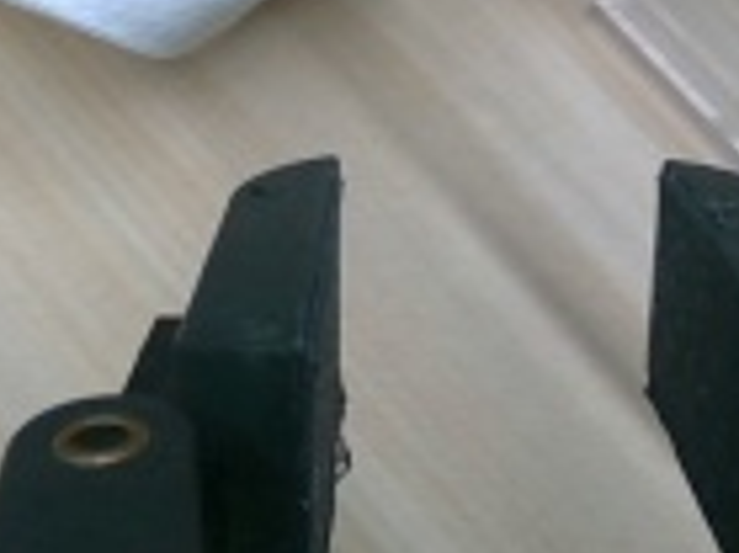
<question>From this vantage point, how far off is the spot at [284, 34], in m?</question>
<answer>about 0.182m</answer>
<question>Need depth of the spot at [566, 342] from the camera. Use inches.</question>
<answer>about 6.7in</answer>
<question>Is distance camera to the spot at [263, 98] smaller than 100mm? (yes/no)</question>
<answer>no</answer>
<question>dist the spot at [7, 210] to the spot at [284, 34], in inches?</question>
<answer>about 2.0in</answer>
